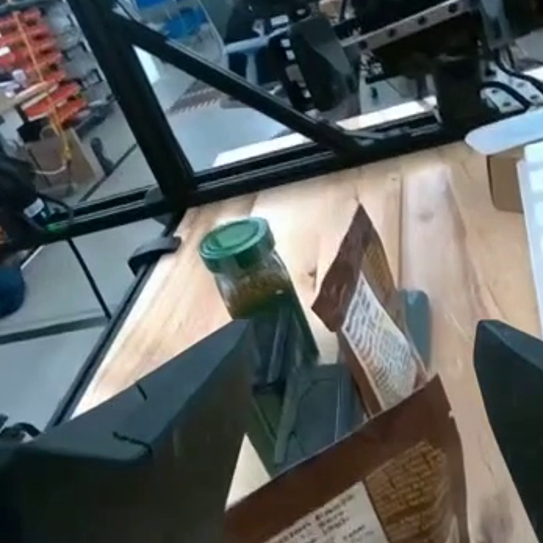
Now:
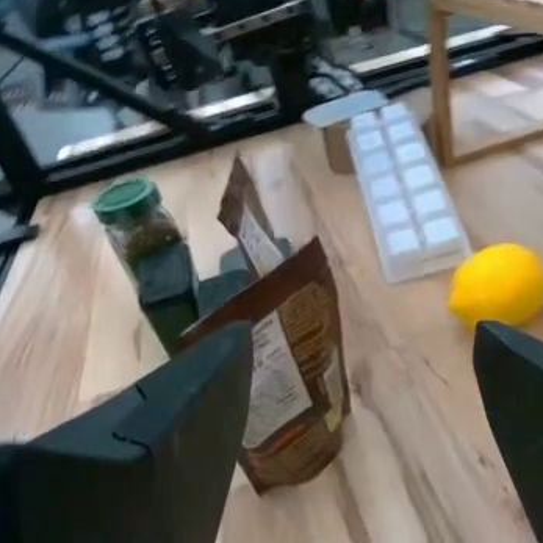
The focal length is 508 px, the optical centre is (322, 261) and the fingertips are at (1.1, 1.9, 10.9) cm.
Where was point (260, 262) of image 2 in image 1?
[369, 360]
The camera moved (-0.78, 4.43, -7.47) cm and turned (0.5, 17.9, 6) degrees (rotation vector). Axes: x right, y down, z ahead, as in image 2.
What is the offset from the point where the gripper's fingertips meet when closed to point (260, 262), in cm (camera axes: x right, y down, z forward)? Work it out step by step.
Match in image 1: (369, 360)
Lens distortion: small
With the camera's turn undone = (369, 360) rotated by (-0.5, -17.9, -6) degrees = (219, 369)
Disparity in y = 369 - 262 = 107 px
Pixels from centre = 369 - 261 = 108 px
Depth = (focal length · move down - pixels from centre · move ahead) / disparity = (508 · 4.43 - 108 · (-7.47)) / 107 = (2250.44 - (-806.76)) / 107 = 3057.2 / 107 = 28.6 cm
Right of the camera = (x - centre x) · depth / focal length = (260 - 322) · 28.6 / 508 = -3.5 cm
Down from the camera = (y - centre y) · depth / focal length = (262 - 261) · 28.6 / 508 = 0.1 cm
From the fingertips = (right, down, depth) - fingertips = (-3.5, 0.1, 28.6) - (1.1, 1.9, 10.9) = (-4.6, -1.8, 17.7) cm
If I closed now, would that point be between the fingertips? no
